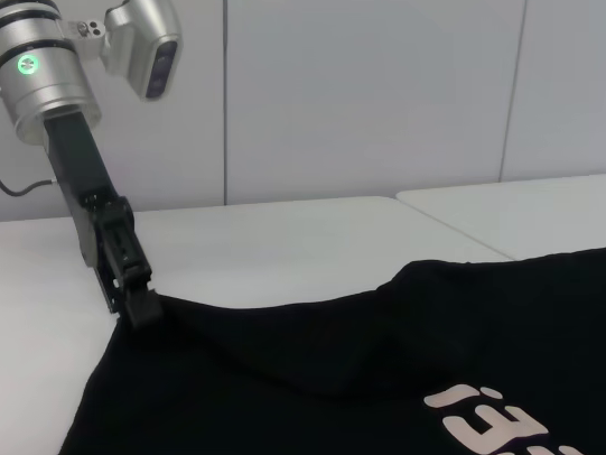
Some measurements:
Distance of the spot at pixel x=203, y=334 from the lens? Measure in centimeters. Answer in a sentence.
The camera is 45.9 cm from the spot at pixel x=203, y=334.
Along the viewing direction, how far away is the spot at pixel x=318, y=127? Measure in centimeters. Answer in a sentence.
The spot at pixel x=318, y=127 sits about 82.9 cm away.
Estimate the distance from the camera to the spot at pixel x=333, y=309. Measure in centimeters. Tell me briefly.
Approximately 51.5 cm.
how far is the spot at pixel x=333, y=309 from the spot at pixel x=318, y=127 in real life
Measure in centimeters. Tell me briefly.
36.4 cm or so.
